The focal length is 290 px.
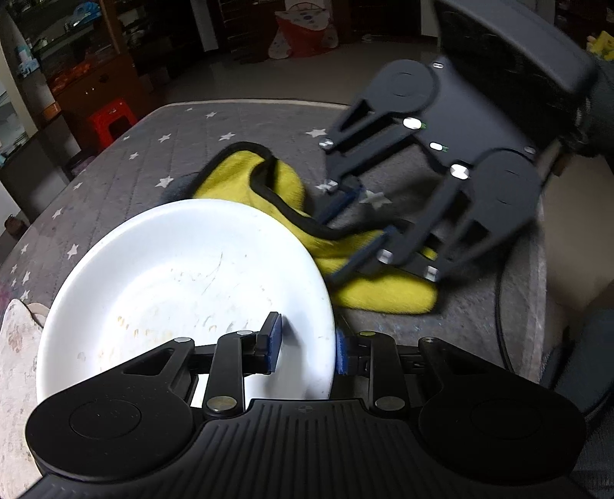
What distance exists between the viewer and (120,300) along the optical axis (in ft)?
0.607

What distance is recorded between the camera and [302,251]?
158mm

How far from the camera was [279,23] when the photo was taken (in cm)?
255.7

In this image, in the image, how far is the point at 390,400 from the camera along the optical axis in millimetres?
62

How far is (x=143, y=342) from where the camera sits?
168 mm

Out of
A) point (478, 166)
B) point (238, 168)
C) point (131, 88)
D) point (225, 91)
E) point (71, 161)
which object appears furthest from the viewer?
point (225, 91)

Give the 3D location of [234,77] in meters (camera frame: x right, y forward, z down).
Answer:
(-0.803, 2.732, -1.967)

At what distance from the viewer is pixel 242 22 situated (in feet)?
8.720

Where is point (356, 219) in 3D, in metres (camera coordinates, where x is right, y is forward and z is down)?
(0.041, 0.227, -0.026)

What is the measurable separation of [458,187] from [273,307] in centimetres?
12.4

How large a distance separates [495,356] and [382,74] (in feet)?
0.634

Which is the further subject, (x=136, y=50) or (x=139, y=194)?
(x=136, y=50)

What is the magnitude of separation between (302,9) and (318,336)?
3.812 meters

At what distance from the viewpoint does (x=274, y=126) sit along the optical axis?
35.6 cm

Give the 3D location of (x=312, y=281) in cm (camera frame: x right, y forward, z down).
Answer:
(0.4, 14.7, 1.5)

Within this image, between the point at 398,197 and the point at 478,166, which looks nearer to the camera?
the point at 478,166

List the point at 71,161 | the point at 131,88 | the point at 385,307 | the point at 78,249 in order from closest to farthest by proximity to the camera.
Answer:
1. the point at 385,307
2. the point at 78,249
3. the point at 71,161
4. the point at 131,88

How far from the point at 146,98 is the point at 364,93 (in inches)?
100.91

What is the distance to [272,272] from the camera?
0.554 ft

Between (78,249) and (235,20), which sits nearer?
(78,249)

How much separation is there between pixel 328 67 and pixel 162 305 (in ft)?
9.928

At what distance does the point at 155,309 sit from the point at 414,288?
6.93 inches

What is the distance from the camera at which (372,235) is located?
0.545ft
